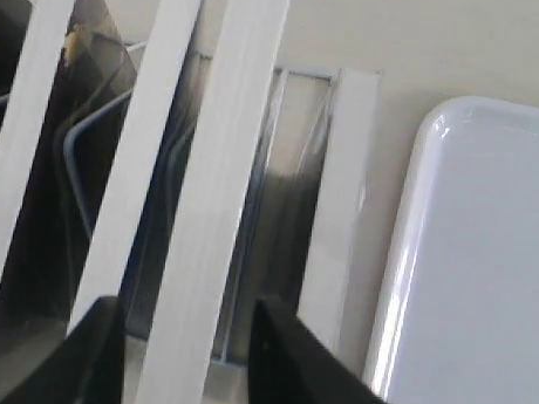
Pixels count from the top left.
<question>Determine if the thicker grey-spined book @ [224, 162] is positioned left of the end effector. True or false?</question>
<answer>False</answer>
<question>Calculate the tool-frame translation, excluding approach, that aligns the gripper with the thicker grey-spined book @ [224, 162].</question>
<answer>Move 0.010 m right and 0.021 m up.</answer>
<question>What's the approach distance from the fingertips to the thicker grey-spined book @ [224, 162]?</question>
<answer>0.054 m in the pointing direction.</answer>
